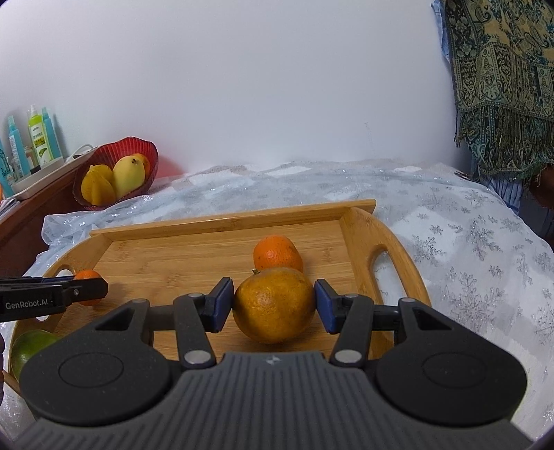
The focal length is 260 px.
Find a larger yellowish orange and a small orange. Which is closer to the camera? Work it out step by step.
Larger yellowish orange: at (274, 305), depth ≈ 11.7 cm
Small orange: at (276, 250), depth ≈ 18.5 cm
Compare the depths: 11.7 < 18.5
Answer: larger yellowish orange
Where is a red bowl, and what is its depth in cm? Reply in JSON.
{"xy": [108, 153], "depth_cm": 52.5}
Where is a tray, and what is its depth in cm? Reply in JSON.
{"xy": [160, 261], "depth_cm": 25.1}
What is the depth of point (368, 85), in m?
0.473
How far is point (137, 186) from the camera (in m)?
0.450
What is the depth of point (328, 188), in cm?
37.0
